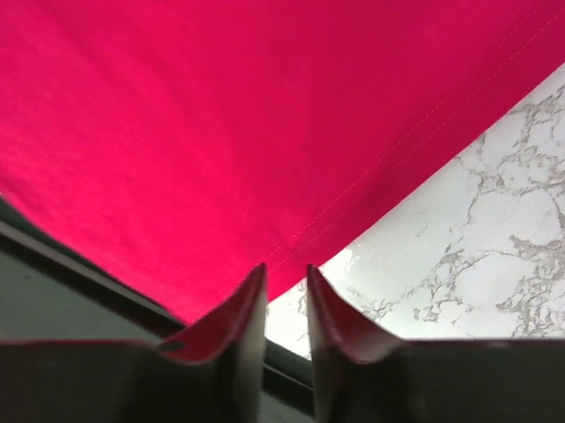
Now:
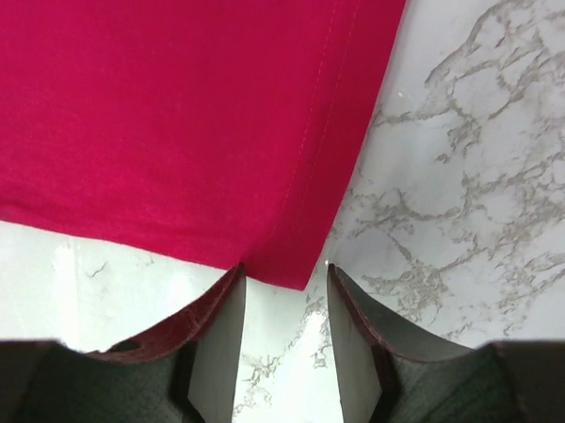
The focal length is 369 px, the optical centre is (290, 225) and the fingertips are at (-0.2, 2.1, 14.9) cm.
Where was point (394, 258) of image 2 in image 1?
[548, 224]
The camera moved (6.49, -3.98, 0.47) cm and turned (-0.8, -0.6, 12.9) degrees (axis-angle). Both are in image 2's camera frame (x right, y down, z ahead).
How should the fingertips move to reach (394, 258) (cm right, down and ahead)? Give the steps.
Match in image 1: (548, 224)
Lens distortion: small
Without the rotation = (548, 224) rotated by (0.8, 0.6, -12.9) degrees = (547, 160)
Parallax in x = 547 − 394 = 153 px
Pixels from centre = 547 − 290 = 257 px
Depth = (focal length × move right − pixels from centre × move ahead) / parallax = (369 × 6.49 − 257 × 0.47) / 153 = (2394.81 − 120.79) / 153 = 2274.02 / 153 = 14.9 cm
Right of the camera = (x − centre x) × depth / focal length = (394 − 290) × 14.9 / 369 = 4.2 cm
Down from the camera = (y − centre y) × depth / focal length = (258 − 225) × 14.9 / 369 = 1.3 cm
From the fingertips = (right, down, depth) − fingertips = (4.2, 1.3, 14.9) − (-0.2, 2.1, 14.9) = (4.4, -0.8, 0.0) cm
Is that point where the fingertips would close? maybe
